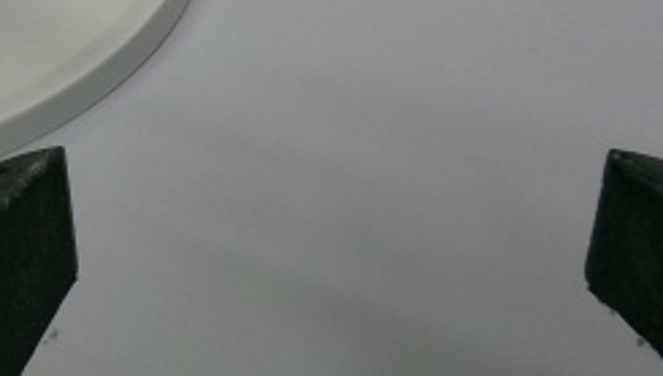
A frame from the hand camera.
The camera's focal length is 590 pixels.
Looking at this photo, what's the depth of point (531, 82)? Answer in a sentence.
I'd say 18.4 centimetres.
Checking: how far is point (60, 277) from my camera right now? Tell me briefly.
Around 8.7 centimetres.
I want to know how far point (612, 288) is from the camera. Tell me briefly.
Roughly 9.4 centimetres.
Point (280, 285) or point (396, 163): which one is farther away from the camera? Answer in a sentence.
That's point (396, 163).
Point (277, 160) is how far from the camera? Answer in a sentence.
I'd say 16.3 centimetres.
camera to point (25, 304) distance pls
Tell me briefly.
Close to 7.7 centimetres.
